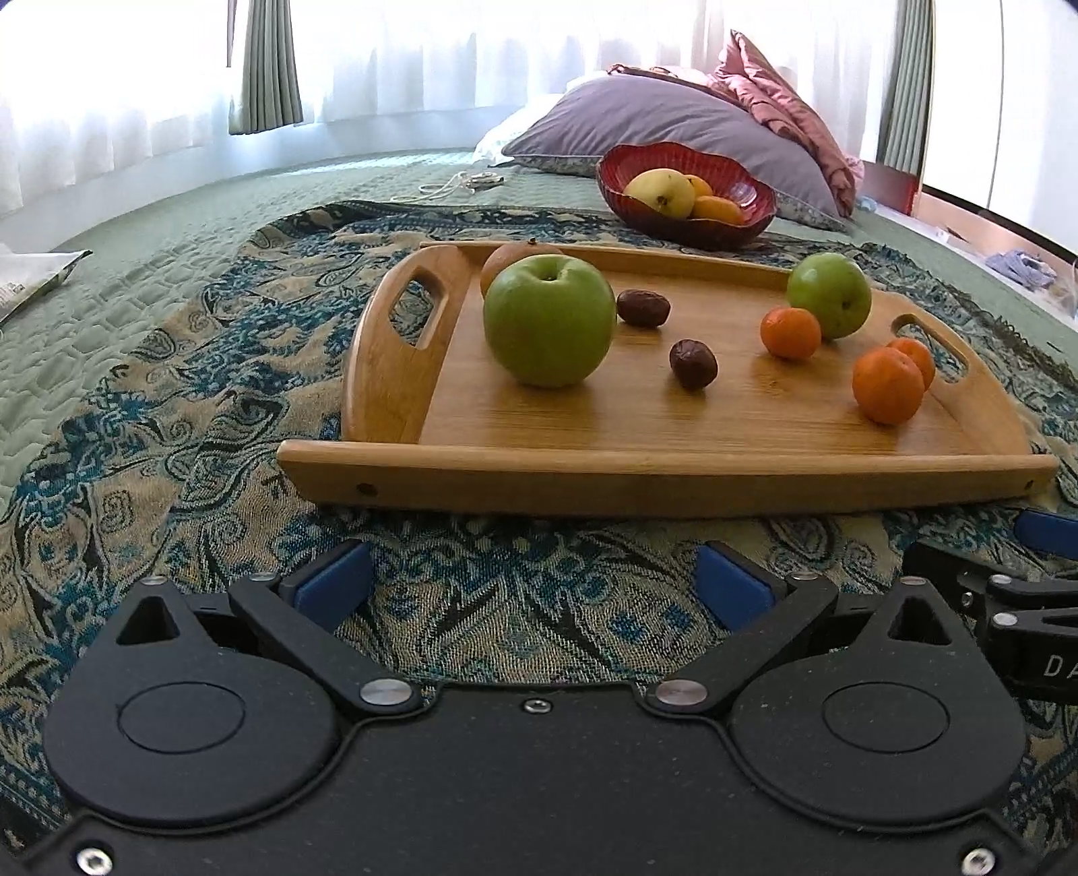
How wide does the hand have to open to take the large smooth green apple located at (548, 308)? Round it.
Around 2 inches across.

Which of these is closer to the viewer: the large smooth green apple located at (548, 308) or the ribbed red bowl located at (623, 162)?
The large smooth green apple is closer.

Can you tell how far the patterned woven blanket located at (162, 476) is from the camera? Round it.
Roughly 7 inches.

